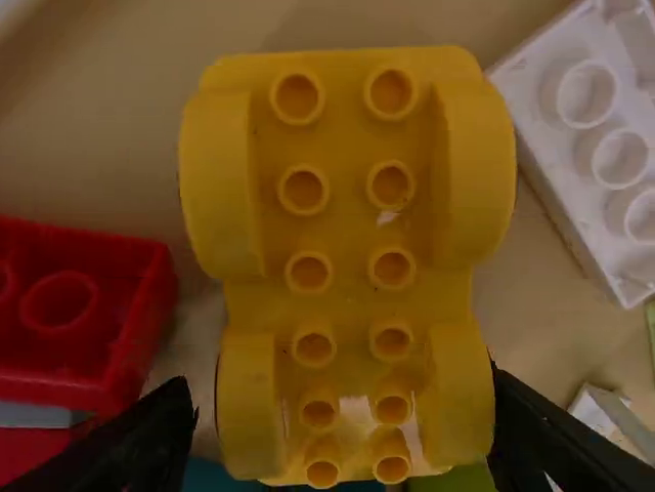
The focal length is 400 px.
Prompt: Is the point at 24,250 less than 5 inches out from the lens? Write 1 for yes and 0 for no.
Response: 1

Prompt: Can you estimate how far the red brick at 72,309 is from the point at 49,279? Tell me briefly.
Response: Approximately 0.3 inches.

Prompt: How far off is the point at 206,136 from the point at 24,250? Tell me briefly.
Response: About 2.0 inches.

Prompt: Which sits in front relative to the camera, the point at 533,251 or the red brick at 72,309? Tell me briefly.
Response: The nearer one is the red brick at 72,309.

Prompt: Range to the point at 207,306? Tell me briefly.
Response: I'd say 4.2 inches.

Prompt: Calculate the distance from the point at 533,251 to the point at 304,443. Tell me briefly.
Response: I get 3.0 inches.

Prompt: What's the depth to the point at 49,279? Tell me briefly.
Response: Roughly 3.1 inches from the viewpoint.

